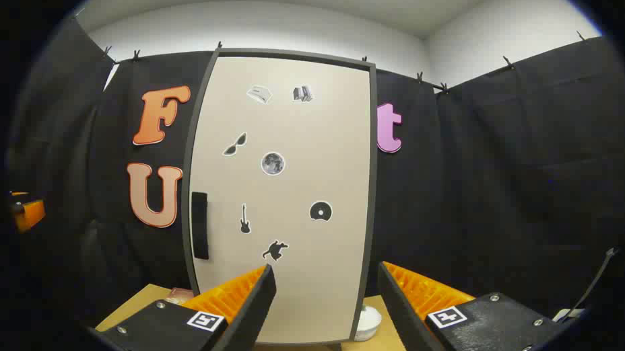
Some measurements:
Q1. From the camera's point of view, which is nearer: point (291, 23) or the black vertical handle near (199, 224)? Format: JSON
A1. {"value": "black vertical handle near (199, 224)"}

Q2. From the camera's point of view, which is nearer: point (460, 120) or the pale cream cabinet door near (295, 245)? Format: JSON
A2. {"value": "pale cream cabinet door near (295, 245)"}

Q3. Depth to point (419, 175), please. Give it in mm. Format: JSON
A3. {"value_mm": 1109}

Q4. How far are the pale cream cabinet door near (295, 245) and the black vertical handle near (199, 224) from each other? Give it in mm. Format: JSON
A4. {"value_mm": 206}

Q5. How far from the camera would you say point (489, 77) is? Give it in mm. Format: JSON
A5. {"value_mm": 820}

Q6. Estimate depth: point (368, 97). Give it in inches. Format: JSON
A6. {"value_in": 19.4}

